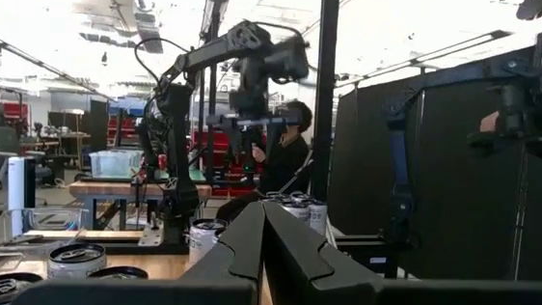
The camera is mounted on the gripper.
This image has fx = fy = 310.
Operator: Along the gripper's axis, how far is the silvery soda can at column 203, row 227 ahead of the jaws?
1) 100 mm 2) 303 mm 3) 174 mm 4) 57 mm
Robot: 2
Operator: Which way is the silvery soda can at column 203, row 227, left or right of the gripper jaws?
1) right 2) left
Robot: 2
